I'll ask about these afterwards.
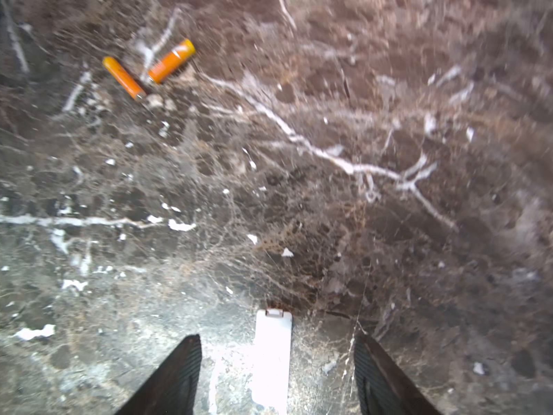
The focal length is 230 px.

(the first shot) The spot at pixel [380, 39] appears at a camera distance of 19.7 centimeters.
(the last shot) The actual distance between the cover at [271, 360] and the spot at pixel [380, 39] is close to 24.9 centimeters.
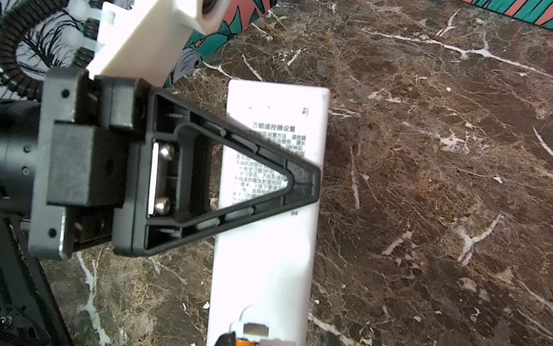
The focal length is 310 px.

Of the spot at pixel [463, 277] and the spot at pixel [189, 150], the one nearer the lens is the spot at pixel [189, 150].
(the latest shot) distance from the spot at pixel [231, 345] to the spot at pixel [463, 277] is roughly 30.0 centimeters
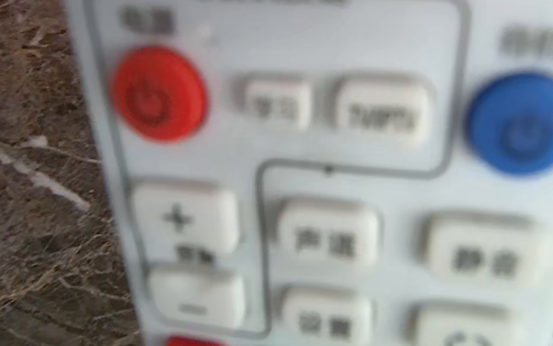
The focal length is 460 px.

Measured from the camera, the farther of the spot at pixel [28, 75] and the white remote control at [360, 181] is the spot at pixel [28, 75].
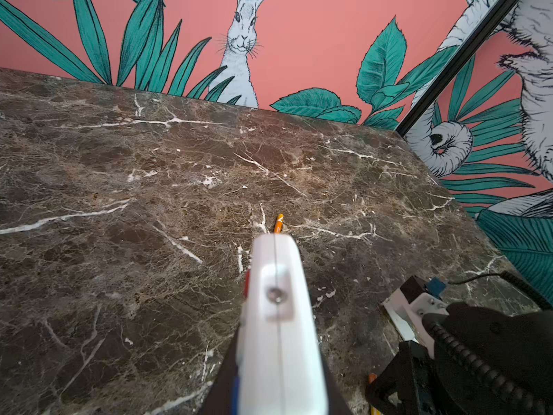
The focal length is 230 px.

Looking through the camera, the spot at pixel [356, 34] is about 58.8 centimeters away.
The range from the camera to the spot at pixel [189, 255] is 31.8 centimeters.
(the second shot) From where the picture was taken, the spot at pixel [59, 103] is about 10.6 centimeters away.
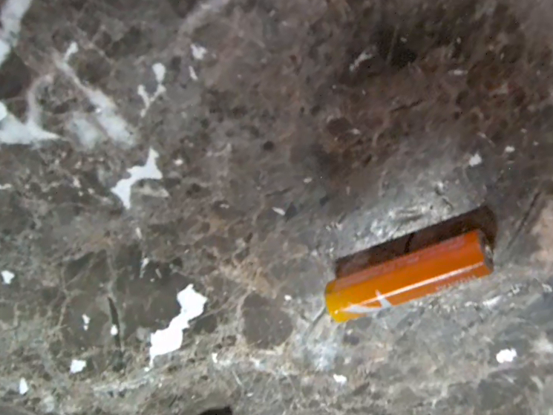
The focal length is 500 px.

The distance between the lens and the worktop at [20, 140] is 16.0 centimeters.
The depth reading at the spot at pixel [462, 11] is 9.7 centimeters.
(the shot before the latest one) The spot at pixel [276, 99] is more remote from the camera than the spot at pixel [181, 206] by 29.1 centimeters.
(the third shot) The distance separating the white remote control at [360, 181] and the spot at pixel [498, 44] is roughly 1.6 centimeters.
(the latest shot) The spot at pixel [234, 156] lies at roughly 13.5 centimeters from the camera.
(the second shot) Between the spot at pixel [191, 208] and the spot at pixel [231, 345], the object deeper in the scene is the spot at pixel [191, 208].
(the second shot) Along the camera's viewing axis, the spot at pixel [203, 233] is 13.0 centimeters out.
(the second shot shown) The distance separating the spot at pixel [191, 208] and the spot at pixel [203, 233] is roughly 1.9 centimeters.
